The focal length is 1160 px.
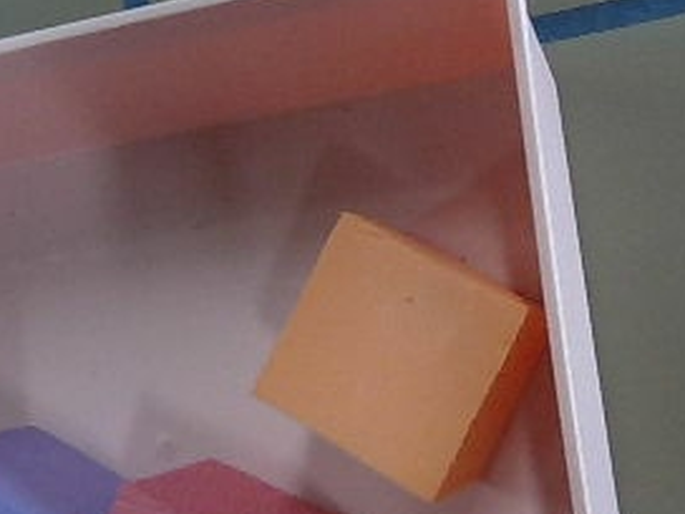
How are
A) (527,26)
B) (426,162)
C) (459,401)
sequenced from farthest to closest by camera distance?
(426,162)
(459,401)
(527,26)

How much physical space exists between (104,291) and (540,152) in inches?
8.04

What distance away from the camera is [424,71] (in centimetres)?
38.3

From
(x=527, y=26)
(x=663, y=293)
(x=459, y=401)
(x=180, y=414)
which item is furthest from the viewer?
(x=180, y=414)

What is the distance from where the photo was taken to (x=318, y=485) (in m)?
0.403

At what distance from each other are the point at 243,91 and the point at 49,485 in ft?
0.469

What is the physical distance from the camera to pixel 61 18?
45.1 centimetres

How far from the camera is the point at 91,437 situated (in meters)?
0.432

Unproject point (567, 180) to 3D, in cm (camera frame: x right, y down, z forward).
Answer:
(7.2, -2.5, 36.7)

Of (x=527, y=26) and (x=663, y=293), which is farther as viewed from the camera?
(x=663, y=293)

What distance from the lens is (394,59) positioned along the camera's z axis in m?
0.369

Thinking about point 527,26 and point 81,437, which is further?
point 81,437

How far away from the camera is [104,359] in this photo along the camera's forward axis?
43.3 cm

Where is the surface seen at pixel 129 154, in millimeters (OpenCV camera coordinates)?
(-77, -38, 435)

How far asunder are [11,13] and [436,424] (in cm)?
24.6

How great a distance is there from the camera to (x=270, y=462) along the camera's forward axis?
16.10 inches

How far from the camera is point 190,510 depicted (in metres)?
0.359

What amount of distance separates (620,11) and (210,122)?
150 mm

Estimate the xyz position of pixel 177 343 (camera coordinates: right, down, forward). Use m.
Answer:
(-0.058, 0.030, 0.423)

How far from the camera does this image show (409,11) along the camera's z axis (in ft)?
1.073

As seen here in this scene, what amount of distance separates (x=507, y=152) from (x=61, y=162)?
0.555 feet

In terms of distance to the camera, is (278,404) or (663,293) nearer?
(278,404)

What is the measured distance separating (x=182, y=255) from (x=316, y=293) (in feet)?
0.317
